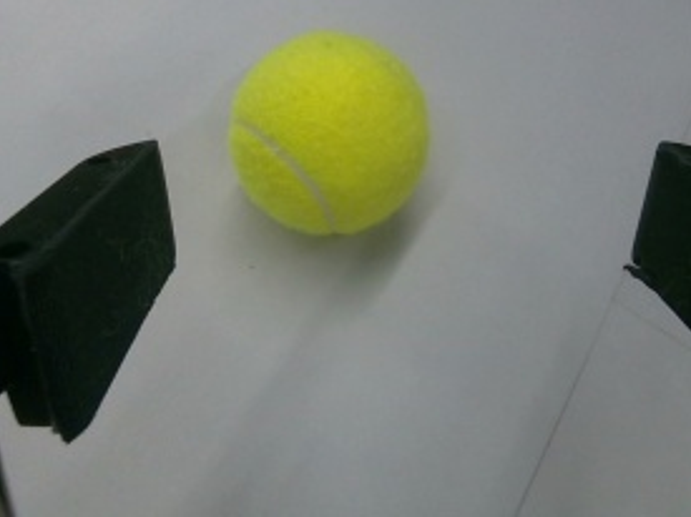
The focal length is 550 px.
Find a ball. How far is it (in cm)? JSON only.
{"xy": [327, 131], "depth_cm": 15.4}
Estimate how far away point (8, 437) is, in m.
0.157
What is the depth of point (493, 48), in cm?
26.6
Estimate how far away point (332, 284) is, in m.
0.195
